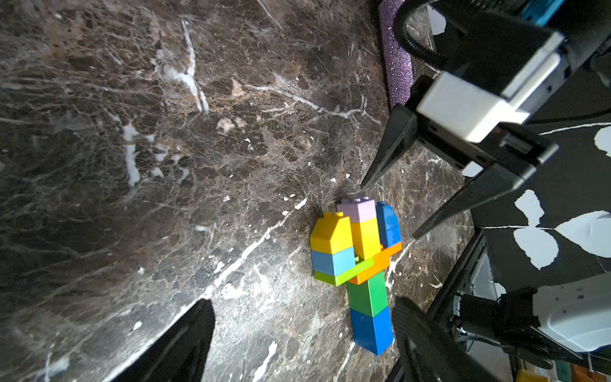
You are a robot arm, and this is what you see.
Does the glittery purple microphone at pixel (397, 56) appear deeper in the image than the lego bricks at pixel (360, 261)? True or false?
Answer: true
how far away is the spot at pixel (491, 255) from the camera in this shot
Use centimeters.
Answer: 63.4
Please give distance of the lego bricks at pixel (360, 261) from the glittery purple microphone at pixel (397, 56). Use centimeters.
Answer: 30.9
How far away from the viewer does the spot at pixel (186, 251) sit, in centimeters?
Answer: 15.8
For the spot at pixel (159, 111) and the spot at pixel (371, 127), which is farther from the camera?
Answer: spot at pixel (371, 127)
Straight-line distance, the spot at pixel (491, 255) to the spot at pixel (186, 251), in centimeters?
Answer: 82.1
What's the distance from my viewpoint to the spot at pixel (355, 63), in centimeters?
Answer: 32.0
